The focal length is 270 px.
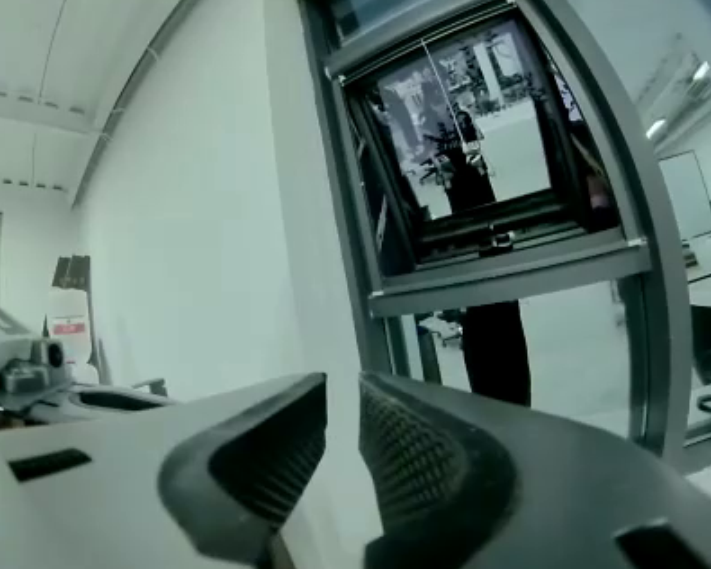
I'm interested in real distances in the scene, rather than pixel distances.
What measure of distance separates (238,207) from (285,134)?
0.233 meters

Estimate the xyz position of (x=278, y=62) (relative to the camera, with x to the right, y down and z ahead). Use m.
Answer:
(-0.229, -0.660, 0.629)

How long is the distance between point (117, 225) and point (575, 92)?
2.112 m

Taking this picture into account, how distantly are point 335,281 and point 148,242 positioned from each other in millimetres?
879

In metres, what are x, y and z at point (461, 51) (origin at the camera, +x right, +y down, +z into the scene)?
(0.326, -0.668, 0.595)

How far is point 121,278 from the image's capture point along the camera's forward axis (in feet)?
3.997

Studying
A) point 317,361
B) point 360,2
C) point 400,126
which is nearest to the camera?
point 317,361

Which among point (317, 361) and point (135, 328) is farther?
point (135, 328)

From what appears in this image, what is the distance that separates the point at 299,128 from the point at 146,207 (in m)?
0.843

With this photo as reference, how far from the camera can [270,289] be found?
0.607 m

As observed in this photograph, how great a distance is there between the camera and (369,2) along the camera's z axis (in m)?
0.847

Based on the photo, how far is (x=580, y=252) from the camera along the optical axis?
0.525m

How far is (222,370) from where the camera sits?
28.64 inches

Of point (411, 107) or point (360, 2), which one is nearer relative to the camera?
point (411, 107)

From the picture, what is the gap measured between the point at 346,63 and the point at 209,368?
3.560 ft

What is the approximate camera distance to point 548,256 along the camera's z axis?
0.564 metres

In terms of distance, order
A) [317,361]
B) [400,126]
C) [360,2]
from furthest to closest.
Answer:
[360,2], [400,126], [317,361]

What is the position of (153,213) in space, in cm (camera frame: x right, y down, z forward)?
(-84.5, -27.5, 94.2)

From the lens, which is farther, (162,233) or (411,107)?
(162,233)

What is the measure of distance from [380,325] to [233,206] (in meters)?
0.565

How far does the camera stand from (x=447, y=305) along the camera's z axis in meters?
0.703

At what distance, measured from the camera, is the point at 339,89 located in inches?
30.77

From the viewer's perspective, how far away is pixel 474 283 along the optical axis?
66.1cm
